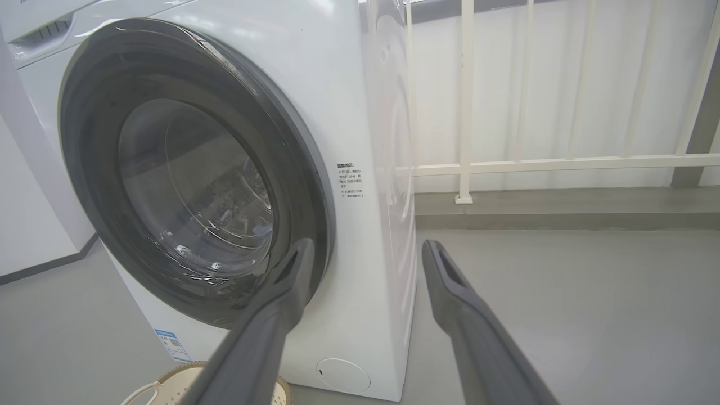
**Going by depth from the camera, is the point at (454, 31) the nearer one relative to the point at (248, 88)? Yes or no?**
no

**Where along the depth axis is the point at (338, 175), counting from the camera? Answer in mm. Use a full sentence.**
The camera's distance to the point at (338, 175) comes out to 358 millimetres.

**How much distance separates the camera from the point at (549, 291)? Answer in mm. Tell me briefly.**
The depth of the point at (549, 291) is 804 millimetres.

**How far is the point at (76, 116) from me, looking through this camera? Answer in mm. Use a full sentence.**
The camera's distance to the point at (76, 116) comes out to 391 millimetres.

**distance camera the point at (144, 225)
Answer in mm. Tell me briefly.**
The depth of the point at (144, 225) is 511 millimetres.

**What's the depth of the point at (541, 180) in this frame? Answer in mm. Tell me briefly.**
The point at (541, 180) is at a depth of 1265 millimetres.

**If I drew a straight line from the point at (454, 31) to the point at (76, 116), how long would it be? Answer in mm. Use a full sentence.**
Going straight from the point at (454, 31) to the point at (76, 116) covers 1223 millimetres.

